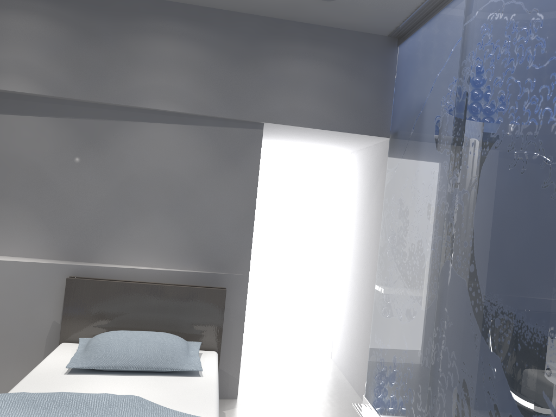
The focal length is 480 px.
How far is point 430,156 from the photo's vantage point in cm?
284

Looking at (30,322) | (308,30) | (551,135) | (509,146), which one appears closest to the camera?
(551,135)

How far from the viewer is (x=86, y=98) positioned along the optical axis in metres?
3.24

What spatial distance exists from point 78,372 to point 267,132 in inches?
87.6

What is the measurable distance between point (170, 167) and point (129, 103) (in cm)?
51

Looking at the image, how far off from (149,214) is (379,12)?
2.07 metres

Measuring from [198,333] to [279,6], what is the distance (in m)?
2.25

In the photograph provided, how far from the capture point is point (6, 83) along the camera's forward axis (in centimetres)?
316

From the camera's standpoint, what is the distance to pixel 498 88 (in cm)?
216

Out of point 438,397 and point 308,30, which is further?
point 308,30

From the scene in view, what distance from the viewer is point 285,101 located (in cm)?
346

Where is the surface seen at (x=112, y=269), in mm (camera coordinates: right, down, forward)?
(-1114, 408, 3243)

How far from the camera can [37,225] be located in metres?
3.28

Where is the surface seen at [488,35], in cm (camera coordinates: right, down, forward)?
(100, -82, 228)

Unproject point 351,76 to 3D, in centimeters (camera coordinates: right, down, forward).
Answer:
(54, -97, 353)

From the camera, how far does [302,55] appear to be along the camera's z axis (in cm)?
347

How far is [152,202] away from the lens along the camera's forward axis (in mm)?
3375

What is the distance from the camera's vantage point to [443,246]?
99.4 inches

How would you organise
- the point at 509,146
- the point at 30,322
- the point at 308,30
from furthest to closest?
the point at 308,30
the point at 30,322
the point at 509,146

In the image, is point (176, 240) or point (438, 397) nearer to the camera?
point (438, 397)

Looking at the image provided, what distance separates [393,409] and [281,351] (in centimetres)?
186

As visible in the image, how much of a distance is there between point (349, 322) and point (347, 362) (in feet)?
1.11

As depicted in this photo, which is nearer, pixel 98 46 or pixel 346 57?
pixel 98 46
